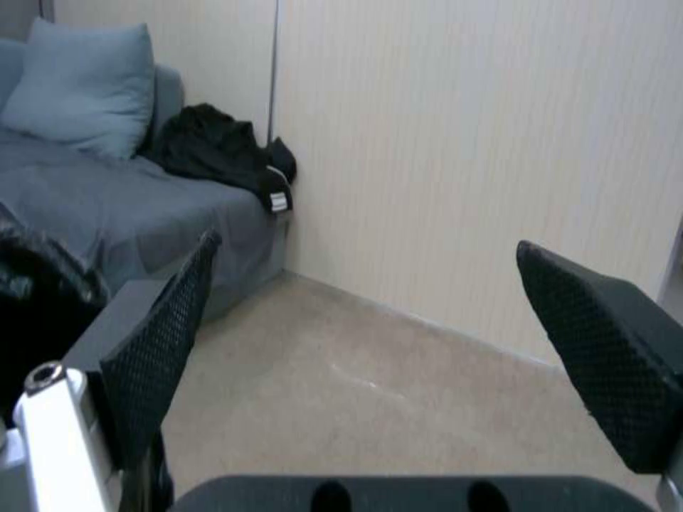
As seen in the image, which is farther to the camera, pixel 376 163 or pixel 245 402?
pixel 376 163

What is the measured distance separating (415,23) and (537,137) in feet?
1.506

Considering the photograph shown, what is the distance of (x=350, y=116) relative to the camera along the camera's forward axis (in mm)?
1226

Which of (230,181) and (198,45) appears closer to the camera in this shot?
(230,181)

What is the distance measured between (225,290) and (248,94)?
0.629 meters

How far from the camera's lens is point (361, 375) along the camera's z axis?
943 millimetres

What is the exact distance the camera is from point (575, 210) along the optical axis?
1.029 m

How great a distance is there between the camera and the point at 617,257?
3.310ft

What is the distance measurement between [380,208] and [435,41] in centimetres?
44.0

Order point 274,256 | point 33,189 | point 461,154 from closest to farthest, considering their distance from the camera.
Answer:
point 33,189, point 461,154, point 274,256

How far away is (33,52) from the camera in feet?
4.476

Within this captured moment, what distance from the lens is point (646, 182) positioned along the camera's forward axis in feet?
3.143

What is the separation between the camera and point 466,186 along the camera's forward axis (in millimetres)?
1131

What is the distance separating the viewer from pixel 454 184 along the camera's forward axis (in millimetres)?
1142

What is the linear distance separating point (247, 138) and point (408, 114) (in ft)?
1.923

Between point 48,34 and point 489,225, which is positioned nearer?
point 489,225

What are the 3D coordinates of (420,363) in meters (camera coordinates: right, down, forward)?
(0.227, 0.231, 1.037)

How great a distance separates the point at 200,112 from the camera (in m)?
1.320

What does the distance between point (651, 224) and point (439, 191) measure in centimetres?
58.6

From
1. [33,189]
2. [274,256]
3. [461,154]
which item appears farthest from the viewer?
[274,256]

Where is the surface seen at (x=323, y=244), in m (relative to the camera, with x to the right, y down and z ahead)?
(-0.078, -0.043, 1.350)

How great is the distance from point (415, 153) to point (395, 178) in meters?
0.091

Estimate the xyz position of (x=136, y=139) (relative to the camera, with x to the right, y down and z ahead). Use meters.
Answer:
(-0.757, -0.332, 1.264)
